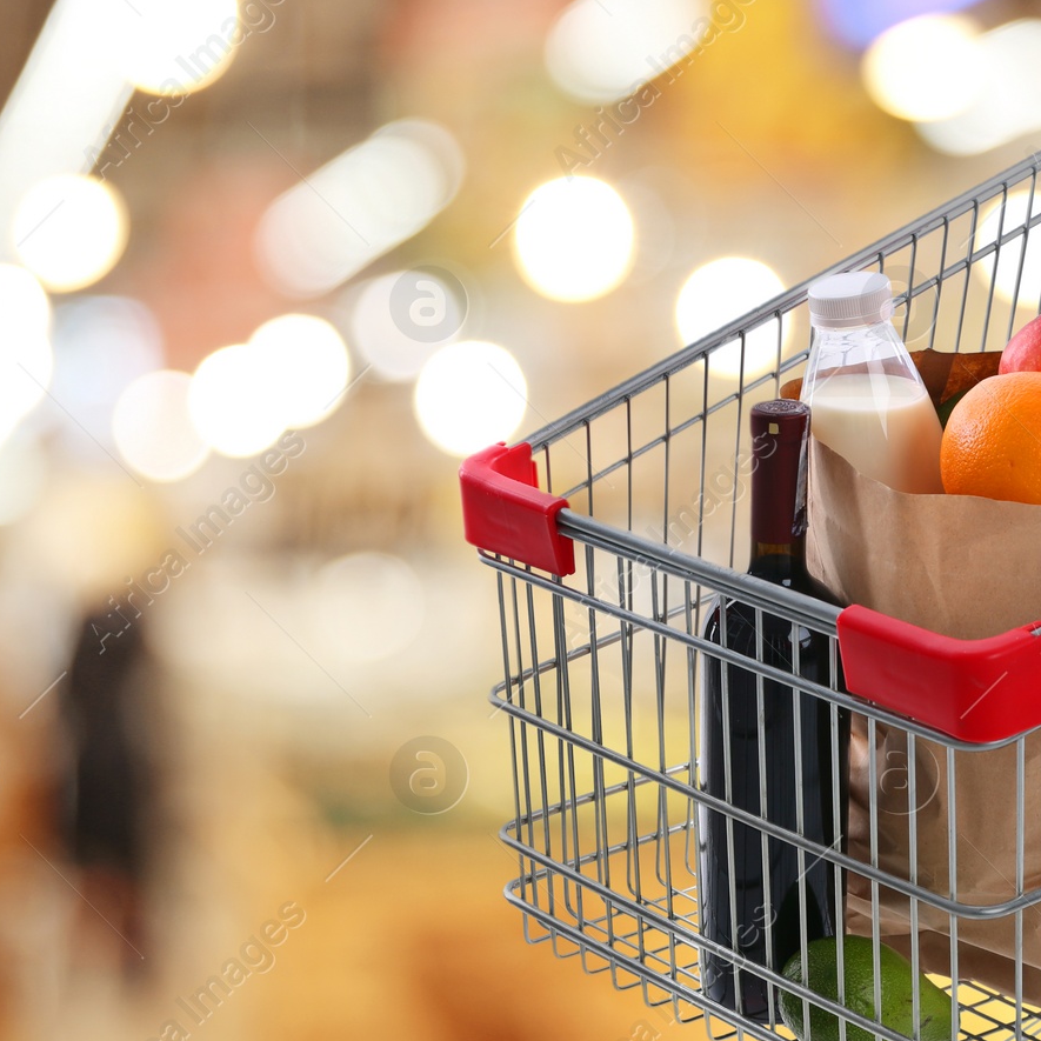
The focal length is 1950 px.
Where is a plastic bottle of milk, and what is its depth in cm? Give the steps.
Location: (868, 384)
Edge pixels: (829, 274), (906, 491)
Span in pixels = √((906 - 829)² + (491 - 274)²) = 230 px
True span ≈ 11.5 cm
Distance from the camera = focal length · true span / span in pixels = 1950 · 11.5 / 230 = 97.5 cm
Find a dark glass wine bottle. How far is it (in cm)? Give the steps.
Location: (767, 745)
Edge pixels: (761, 1022), (778, 401)
Span in pixels = √((778 - 761)² + (1022 - 401)²) = 621 px
True span ≈ 31.6 cm
Distance from the camera = focal length · true span / span in pixels = 1950 · 31.6 / 621 = 99.2 cm
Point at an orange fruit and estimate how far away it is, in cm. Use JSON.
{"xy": [1036, 444], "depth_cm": 89.4}
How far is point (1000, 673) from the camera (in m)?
0.786
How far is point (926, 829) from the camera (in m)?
0.931
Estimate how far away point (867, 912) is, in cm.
98.1
